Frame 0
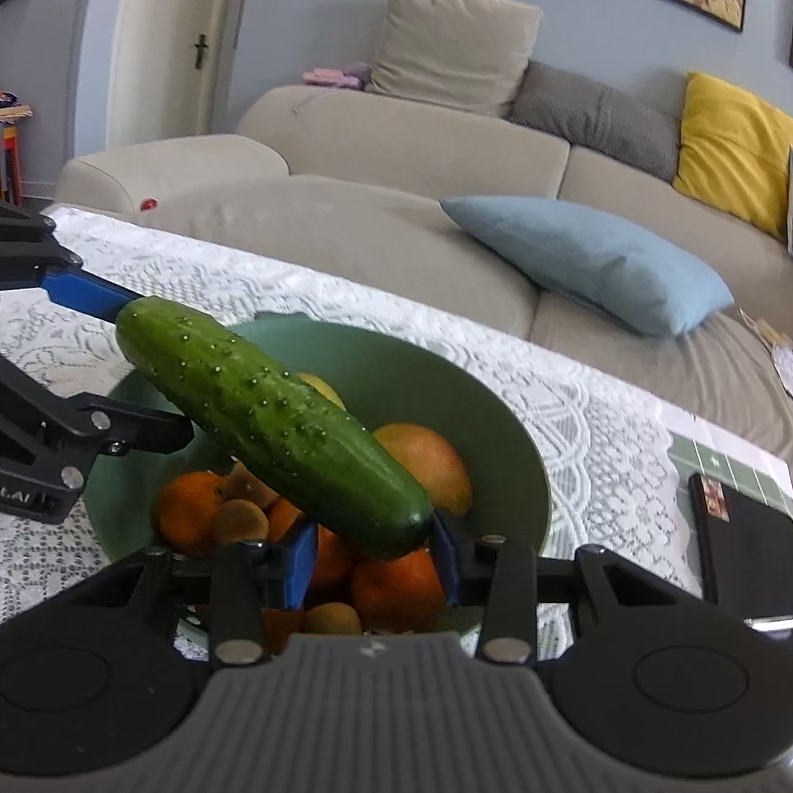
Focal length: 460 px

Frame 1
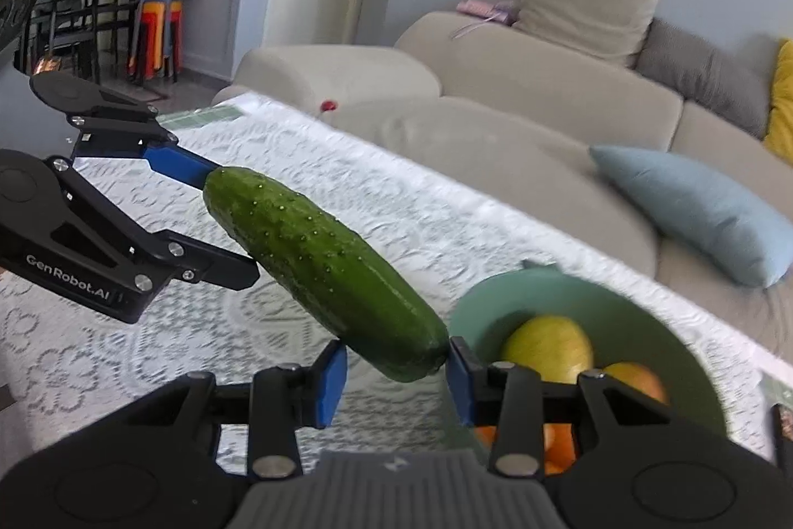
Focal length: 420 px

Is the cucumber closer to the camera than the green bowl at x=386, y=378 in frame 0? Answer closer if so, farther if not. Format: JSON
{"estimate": "closer"}
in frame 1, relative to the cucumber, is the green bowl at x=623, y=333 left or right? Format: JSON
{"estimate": "right"}
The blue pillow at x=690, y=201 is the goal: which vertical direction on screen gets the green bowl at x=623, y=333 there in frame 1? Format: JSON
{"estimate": "up"}
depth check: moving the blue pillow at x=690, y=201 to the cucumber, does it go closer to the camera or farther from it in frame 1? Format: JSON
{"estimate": "closer"}
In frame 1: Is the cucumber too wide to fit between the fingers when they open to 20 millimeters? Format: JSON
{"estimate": true}
